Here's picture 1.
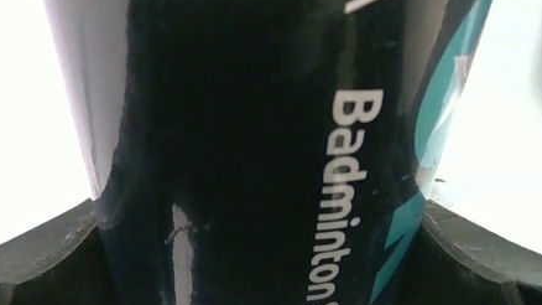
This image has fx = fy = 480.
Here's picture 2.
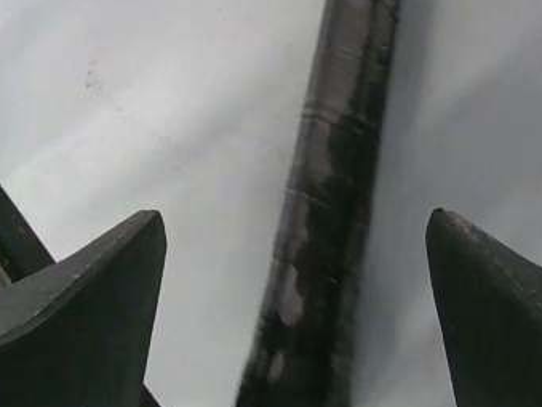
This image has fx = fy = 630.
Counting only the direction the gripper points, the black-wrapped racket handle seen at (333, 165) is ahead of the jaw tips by 30 mm.
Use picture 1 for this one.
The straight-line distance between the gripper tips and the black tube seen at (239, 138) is 88 mm.
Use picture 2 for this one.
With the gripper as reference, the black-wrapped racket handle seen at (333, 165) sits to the right.
